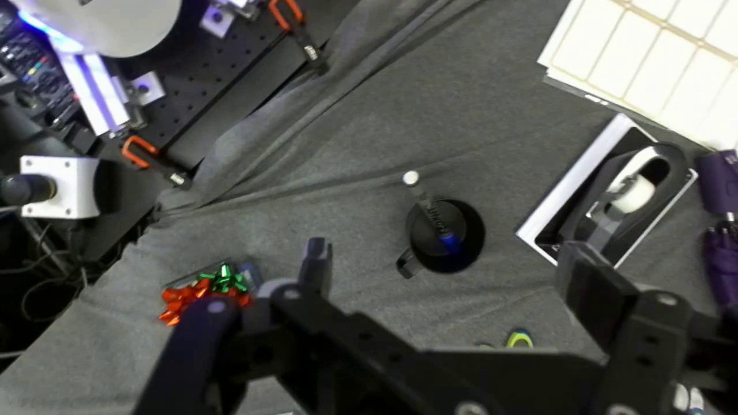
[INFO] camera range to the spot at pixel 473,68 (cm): 55
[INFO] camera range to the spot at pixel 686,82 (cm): 53
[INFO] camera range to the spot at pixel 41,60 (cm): 55
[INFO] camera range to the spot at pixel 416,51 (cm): 54
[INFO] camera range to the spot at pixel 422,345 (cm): 58
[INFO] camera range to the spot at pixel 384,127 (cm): 56
